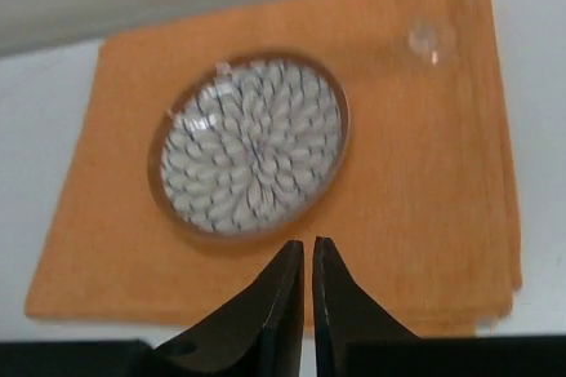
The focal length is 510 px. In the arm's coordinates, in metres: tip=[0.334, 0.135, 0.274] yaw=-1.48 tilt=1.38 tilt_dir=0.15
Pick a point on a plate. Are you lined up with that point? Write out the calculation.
Plate: pixel (249, 145)
Spot straight below the gripper: (430, 370)
Offset right in the image: about -0.145 m
Offset up in the image: about 0.204 m
Image right, in the arm's axes = (cos(yaw), sin(yaw)) = (cos(-1.48), sin(-1.48)) = (0.091, -0.996)
Image up, in the arm's axes = (-sin(yaw), cos(yaw)) = (0.996, 0.091)
Move = offset right * image right + offset up * image up = -0.145 * (0.091, -0.996) + 0.204 * (0.996, 0.091) = (0.190, 0.163) m
New position = tip + move = (0.334, 0.135) + (0.190, 0.163) = (0.524, 0.298) m
Length of the move = sqrt(0.190^2 + 0.163^2) = 0.250 m
Lined up (within 0.02 m)? 0.250 >= 0.02, so no
